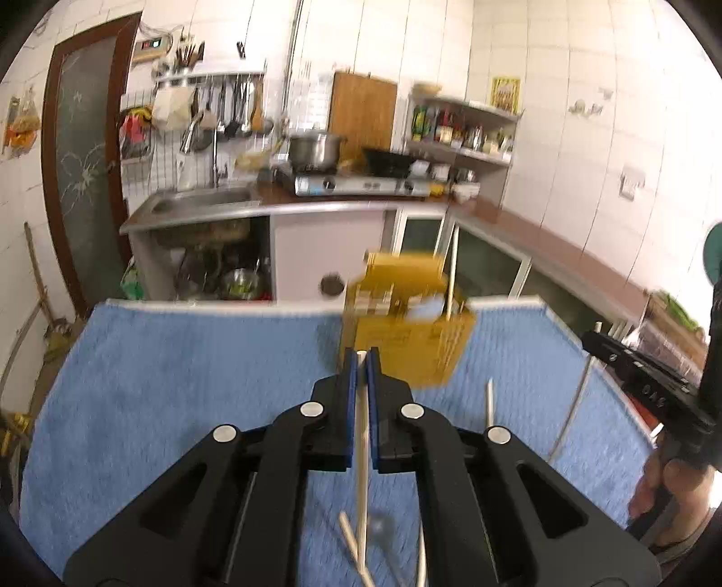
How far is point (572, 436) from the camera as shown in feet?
0.959

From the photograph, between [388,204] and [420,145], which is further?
[420,145]

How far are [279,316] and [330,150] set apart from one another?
37.46 inches

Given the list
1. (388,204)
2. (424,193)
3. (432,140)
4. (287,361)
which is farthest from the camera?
(432,140)

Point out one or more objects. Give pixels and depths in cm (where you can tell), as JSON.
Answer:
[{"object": "stove", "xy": [357, 183], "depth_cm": 117.0}, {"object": "sink", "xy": [199, 203], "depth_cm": 98.0}, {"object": "yellow slotted utensil holder", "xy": [406, 334], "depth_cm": 30.4}, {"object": "grey spoon", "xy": [379, 526], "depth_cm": 19.5}, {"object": "pale wooden chopstick", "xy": [361, 452]}, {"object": "blue mat", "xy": [181, 361], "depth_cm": 33.8}]

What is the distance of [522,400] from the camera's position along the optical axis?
36.0 centimetres

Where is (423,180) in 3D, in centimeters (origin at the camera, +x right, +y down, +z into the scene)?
(34.8, -59.9, 144.5)

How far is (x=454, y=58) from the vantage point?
145.5cm

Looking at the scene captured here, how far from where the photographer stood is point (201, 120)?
3.011 ft

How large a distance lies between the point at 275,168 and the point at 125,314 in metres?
1.152

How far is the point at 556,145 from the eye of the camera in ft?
3.897

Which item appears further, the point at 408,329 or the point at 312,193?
the point at 312,193

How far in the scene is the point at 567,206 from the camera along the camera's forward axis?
48.51 inches

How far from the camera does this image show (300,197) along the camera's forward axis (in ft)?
3.626

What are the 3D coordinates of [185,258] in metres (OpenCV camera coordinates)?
(-1.017, -0.173, 1.389)

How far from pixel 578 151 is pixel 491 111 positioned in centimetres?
58.4

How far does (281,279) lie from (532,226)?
138.4 cm

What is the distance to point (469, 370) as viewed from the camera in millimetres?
412
